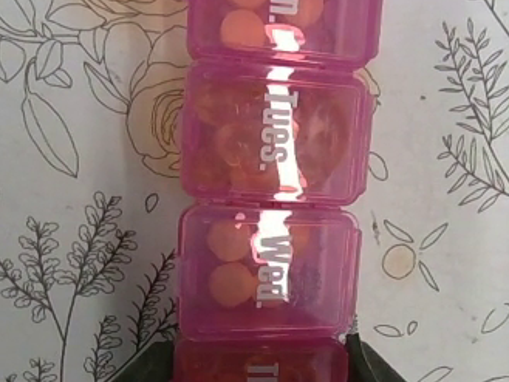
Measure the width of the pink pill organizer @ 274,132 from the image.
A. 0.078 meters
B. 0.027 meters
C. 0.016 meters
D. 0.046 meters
B
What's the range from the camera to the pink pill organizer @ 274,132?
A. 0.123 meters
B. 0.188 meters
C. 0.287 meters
A
